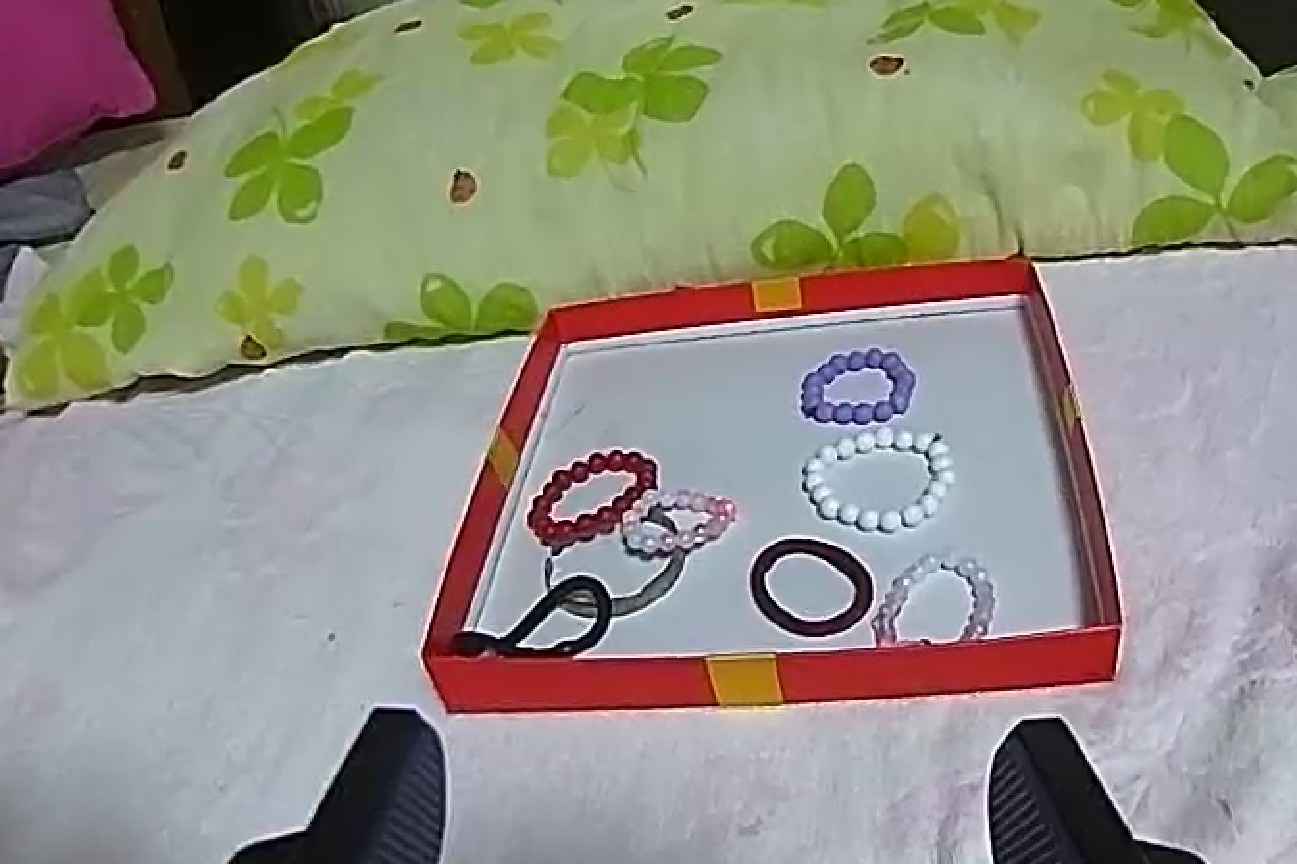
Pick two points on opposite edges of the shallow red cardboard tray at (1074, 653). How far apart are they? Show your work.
True size ≈ 28.4 cm
Edge pixels: (466, 511), (1091, 468)
Apparent size = √((1091 − 466)² + (511 − 468)²) = 626 px
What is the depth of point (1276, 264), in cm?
63.0
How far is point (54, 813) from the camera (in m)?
0.441
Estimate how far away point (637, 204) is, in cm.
66.3
